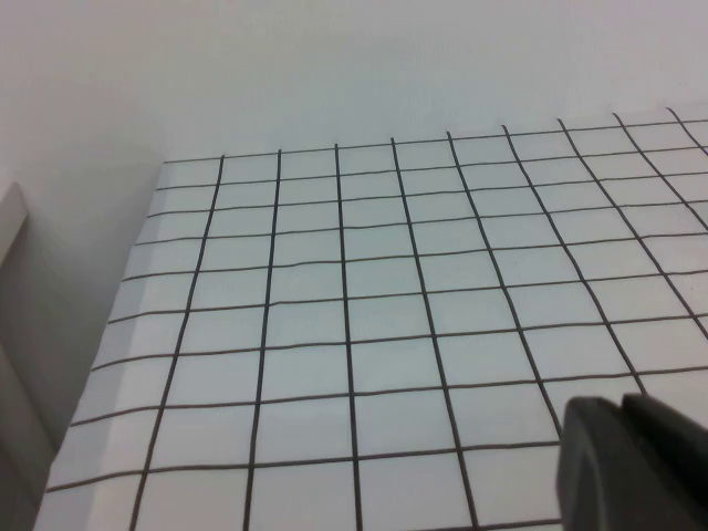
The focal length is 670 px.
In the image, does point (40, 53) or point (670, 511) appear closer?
point (670, 511)

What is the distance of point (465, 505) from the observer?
14.02 inches

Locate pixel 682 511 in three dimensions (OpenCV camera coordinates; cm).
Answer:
(3.7, 2.6, 7.6)

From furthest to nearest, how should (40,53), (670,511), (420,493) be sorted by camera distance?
(40,53) > (420,493) > (670,511)

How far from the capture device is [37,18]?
564 mm

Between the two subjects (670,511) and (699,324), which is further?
(699,324)

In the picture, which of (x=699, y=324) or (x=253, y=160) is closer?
(x=699, y=324)

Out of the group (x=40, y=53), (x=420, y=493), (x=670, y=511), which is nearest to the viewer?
(x=670, y=511)

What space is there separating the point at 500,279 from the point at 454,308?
0.053m

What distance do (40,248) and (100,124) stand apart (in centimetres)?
16.1

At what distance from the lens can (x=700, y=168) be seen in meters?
0.632

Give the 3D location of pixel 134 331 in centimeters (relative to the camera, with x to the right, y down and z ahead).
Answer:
(-15.3, 3.6, 48.0)

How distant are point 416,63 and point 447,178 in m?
0.110

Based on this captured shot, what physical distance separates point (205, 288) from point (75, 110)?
24.3 centimetres

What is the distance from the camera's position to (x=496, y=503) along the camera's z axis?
0.359 m

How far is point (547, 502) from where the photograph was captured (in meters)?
0.354

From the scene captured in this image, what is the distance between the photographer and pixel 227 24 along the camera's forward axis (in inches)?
22.96

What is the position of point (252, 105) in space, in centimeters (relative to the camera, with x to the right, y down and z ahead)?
(-9.1, -16.4, 62.9)

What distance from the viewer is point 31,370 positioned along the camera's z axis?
31.32 inches

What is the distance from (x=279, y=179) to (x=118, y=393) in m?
0.269

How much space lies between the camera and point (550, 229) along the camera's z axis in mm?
557

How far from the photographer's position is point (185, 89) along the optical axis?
0.613 metres

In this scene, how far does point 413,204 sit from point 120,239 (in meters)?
0.321
